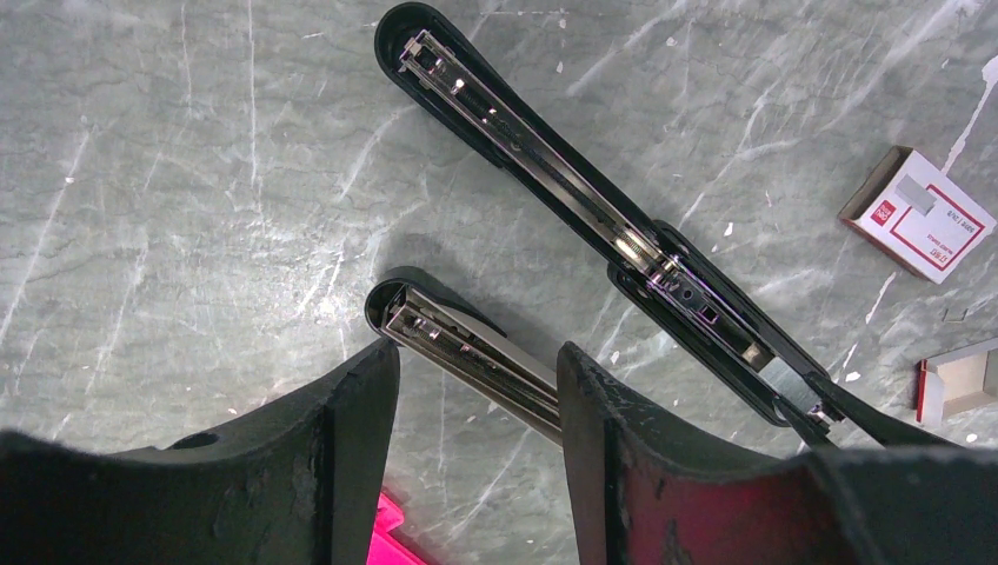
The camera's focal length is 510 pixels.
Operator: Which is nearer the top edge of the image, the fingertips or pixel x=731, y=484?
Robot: The fingertips
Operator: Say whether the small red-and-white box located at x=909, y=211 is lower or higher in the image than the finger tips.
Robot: Higher
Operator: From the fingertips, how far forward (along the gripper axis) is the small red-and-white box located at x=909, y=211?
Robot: 9.7 cm
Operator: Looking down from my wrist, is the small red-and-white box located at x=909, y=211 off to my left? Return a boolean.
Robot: False
